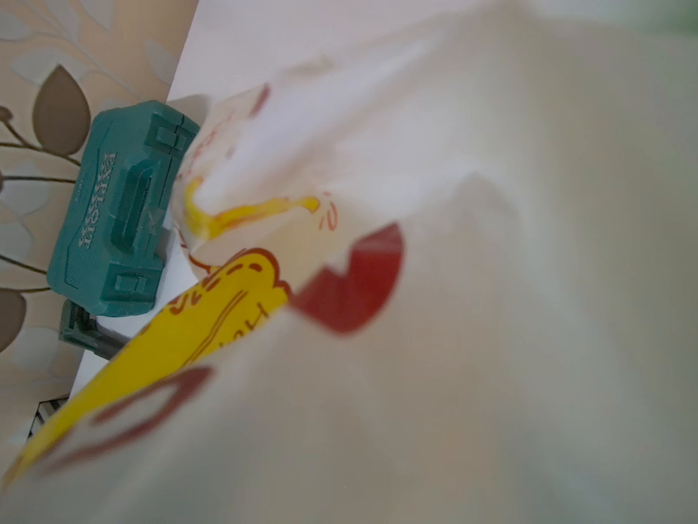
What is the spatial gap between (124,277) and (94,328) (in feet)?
0.49

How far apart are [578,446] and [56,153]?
2.189 ft

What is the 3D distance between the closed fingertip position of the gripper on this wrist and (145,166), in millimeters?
409

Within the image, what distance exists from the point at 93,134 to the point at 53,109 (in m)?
0.06

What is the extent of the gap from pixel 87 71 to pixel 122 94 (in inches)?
1.81

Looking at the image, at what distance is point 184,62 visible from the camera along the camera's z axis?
47.2cm

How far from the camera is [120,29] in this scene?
47.5cm

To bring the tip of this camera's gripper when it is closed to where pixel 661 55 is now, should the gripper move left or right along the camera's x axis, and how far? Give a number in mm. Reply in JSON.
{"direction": "right", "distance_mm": 173}

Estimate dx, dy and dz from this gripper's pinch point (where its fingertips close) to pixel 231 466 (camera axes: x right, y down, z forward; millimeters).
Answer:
(-71, 55, 71)

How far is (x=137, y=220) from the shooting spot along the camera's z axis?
0.38 meters

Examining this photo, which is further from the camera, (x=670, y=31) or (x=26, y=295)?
(x=26, y=295)

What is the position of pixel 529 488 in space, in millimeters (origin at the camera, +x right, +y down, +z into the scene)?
(92, 107, 145)

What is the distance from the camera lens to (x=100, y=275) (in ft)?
1.18

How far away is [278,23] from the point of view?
14.33 inches

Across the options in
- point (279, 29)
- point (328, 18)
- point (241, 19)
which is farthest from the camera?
point (241, 19)

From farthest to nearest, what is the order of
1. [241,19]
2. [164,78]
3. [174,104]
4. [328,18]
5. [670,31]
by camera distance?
[164,78], [174,104], [241,19], [328,18], [670,31]

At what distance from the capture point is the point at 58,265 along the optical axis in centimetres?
42.8

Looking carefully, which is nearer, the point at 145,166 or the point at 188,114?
the point at 145,166

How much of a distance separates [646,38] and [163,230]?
48.9 cm

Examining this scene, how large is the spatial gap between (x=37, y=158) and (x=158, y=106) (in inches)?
8.72

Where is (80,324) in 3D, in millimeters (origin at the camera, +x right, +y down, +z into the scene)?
(-382, 83, 448)

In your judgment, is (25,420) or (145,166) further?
(25,420)

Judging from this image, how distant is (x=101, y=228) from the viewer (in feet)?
1.26

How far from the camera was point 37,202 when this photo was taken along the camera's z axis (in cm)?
45.0

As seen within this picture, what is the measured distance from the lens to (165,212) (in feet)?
1.28

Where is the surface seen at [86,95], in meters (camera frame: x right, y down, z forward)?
(-0.392, -0.233, 0.464)

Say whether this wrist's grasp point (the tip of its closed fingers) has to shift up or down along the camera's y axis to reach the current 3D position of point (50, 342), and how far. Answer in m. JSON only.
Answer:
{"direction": "down", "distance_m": 0.069}
